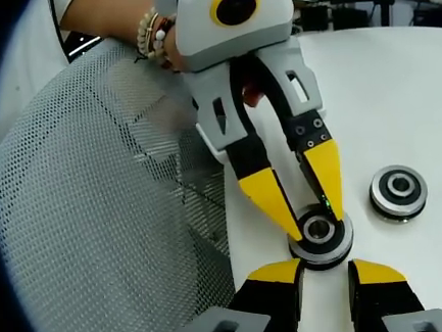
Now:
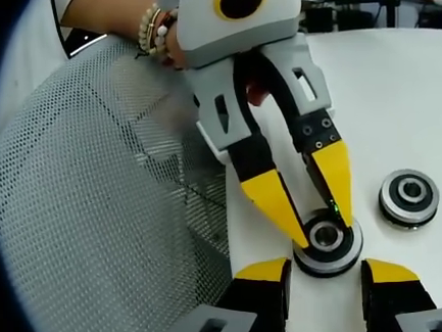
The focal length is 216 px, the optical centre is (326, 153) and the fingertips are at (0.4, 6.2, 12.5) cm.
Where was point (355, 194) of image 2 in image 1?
[346, 190]
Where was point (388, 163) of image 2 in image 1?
[378, 159]
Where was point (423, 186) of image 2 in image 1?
[411, 181]
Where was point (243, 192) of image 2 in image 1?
[240, 189]
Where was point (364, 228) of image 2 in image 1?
[355, 221]
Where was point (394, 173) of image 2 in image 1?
[384, 168]
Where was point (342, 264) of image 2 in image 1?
[333, 256]
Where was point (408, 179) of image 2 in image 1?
[397, 174]
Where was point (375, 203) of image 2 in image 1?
[365, 197]
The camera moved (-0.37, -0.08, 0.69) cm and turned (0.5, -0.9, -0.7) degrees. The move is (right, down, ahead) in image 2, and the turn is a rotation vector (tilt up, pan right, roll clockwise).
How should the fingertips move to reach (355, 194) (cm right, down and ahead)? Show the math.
In image 1: (346, 190)
Lens distortion: small
Without the rotation = (346, 190) rotated by (-0.5, 0.9, 0.7) degrees = (349, 192)
Shift in x = 349 - 355 = -6 px, too small to triangulate
Depth: about 15.9 cm
Right of the camera = (x - centre x) * depth / focal length = (355 - 326) * 15.9 / 216 = 2.1 cm
Down from the camera = (y - centre y) * depth / focal length = (194 - 153) * 15.9 / 216 = 3.0 cm
Offset = (right, down, depth) - fingertips = (2.1, 3.0, 15.9) - (0.4, 6.2, 12.5) = (1.7, -3.2, 3.4) cm
Would the fingertips close on that exact spot? no
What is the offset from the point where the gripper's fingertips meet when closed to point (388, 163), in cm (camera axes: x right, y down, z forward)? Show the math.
In image 1: (378, 159)
Lens distortion: small
Without the rotation = (378, 159) rotated by (-0.5, 0.9, 0.7) degrees = (382, 162)
Shift in x = 382 - 388 = -6 px, too small to triangulate
Depth: about 17.8 cm
Right of the camera = (x - centre x) * depth / focal length = (388 - 326) * 17.8 / 216 = 5.1 cm
Down from the camera = (y - centre y) * depth / focal length = (163 - 153) * 17.8 / 216 = 0.8 cm
Offset = (right, down, depth) - fingertips = (5.1, 0.8, 17.8) - (0.4, 6.2, 12.5) = (4.7, -5.4, 5.3) cm
Would the fingertips close on that exact spot? no
